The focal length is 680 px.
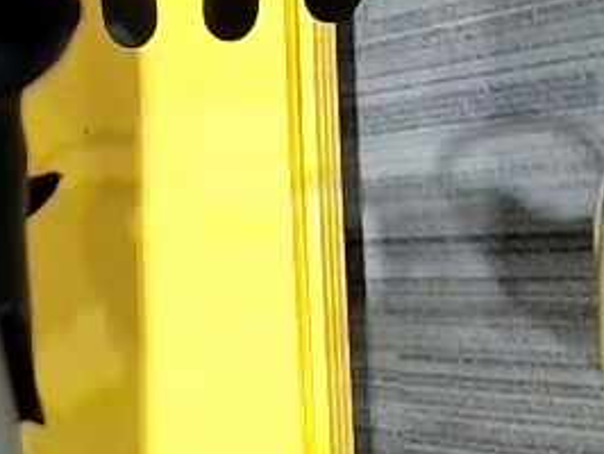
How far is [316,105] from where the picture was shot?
1.540 feet

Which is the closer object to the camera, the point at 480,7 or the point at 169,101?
the point at 169,101

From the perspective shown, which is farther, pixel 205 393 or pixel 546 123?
pixel 546 123

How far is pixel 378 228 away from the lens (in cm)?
65.5

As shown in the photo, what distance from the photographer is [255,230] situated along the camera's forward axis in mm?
476

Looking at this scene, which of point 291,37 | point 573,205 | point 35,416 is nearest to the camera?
point 35,416

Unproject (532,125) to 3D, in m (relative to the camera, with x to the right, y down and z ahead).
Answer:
(0.185, -0.085, 0.598)

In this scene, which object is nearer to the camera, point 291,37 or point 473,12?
point 291,37

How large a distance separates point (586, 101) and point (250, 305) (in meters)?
0.315

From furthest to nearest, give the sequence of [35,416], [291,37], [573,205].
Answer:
1. [573,205]
2. [291,37]
3. [35,416]

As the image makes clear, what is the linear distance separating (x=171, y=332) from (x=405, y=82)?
1.017 feet

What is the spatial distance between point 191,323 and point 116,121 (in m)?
0.162

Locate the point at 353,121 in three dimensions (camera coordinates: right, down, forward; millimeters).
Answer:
(46, -101, 658)

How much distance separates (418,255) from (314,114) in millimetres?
222

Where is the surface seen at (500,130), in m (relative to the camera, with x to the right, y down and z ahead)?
(0.163, -0.083, 0.607)

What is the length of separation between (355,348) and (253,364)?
0.198 metres

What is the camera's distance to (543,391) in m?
0.613

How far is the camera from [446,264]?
24.92 inches

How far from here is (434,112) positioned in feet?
2.061

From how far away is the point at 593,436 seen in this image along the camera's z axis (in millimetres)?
603

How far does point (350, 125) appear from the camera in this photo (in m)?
0.659

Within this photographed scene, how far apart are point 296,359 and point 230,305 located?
2.24 inches

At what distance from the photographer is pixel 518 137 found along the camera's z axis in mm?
603
